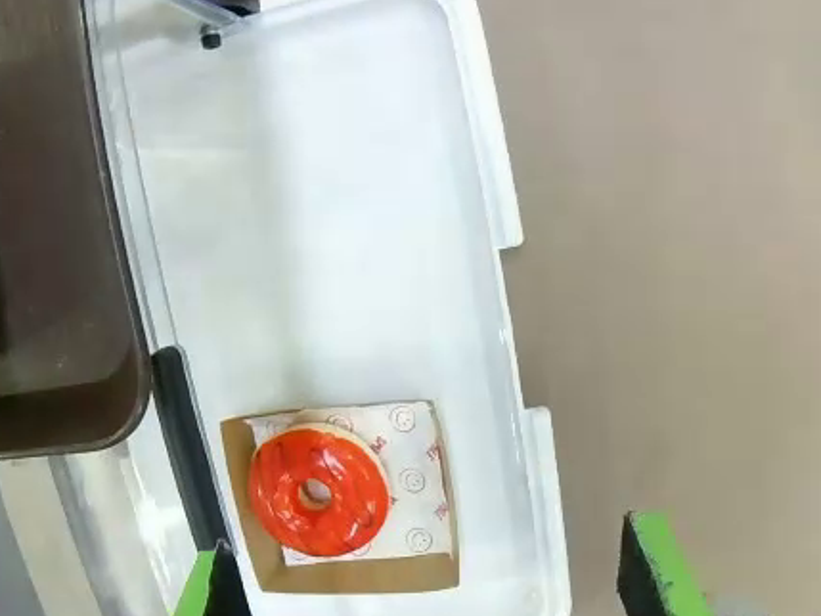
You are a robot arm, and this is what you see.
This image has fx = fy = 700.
Give me the width of the red donut located at (320,452), please. Answer in centimeters. -> 9 cm
how far apart the red donut located at (320,452) and the brown cardboard box located at (435,571)
Answer in centimeters. -> 11 cm
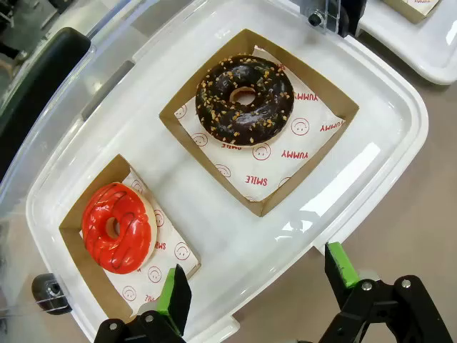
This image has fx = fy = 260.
Give me the width of the nut-topped chocolate donut located at (235,123), please. Answer in centimeters. -> 9 cm
how far apart the red donut located at (121,254) and the nut-topped chocolate donut located at (235,123)
Answer in centimeters. -> 16 cm
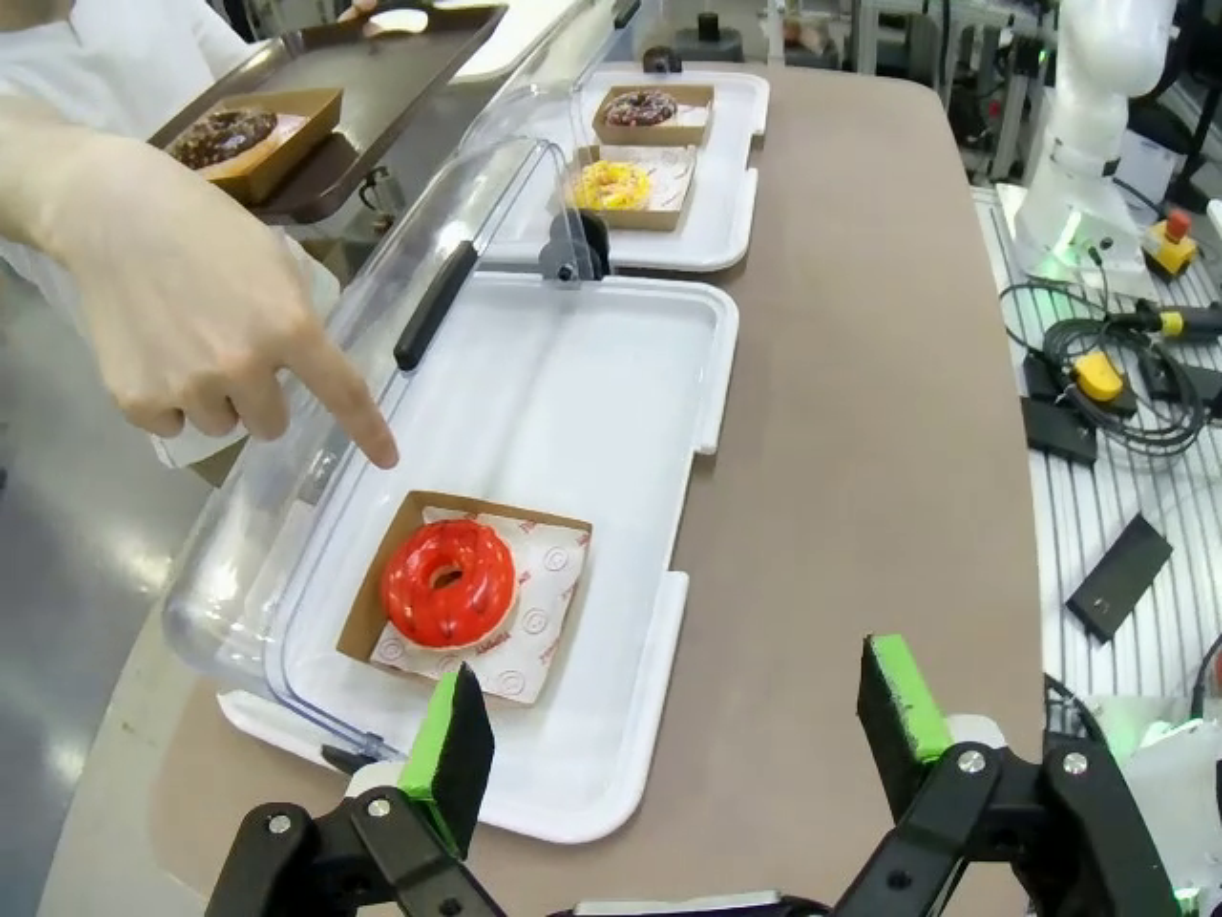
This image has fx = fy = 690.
Give me the width of the red-glazed donut located at (447,581), please. Answer in centimeters. -> 9 cm
how far apart the red-glazed donut located at (447,581) and the nut-flecked chocolate donut located at (642,106)
Answer in centimeters. -> 65 cm
